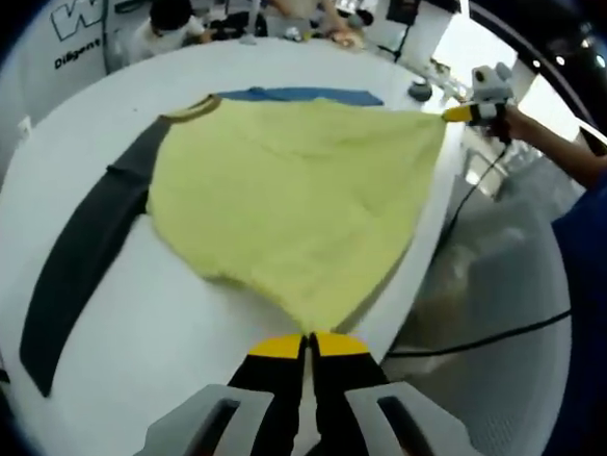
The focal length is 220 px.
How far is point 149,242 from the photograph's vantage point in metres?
0.19

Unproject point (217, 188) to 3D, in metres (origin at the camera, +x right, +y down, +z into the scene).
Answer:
(-0.099, -0.046, 0.240)

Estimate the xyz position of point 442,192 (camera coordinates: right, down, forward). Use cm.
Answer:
(26.7, -7.1, 36.2)

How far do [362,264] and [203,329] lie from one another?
0.16 meters

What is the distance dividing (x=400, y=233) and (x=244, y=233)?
0.18 metres

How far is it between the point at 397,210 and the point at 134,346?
324 millimetres

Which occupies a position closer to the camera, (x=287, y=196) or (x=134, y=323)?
(x=134, y=323)

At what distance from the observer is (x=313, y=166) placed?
0.970ft

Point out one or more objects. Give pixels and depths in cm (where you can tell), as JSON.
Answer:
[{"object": "white table", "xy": [153, 327], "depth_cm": 14.8}, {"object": "dark grey sleeve", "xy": [86, 254]}, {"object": "black cable", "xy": [485, 342]}, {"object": "blue sleeve", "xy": [299, 94], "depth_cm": 44.0}]

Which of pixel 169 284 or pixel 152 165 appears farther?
pixel 152 165

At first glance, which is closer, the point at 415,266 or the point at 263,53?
the point at 415,266

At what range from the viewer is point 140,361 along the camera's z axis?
0.416 feet

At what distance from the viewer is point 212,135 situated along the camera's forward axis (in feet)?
0.98

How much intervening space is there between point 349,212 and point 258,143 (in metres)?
0.17

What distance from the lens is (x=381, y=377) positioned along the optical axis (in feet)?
0.21

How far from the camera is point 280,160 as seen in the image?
290 millimetres

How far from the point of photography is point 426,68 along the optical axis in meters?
2.37

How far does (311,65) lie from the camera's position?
0.66 m
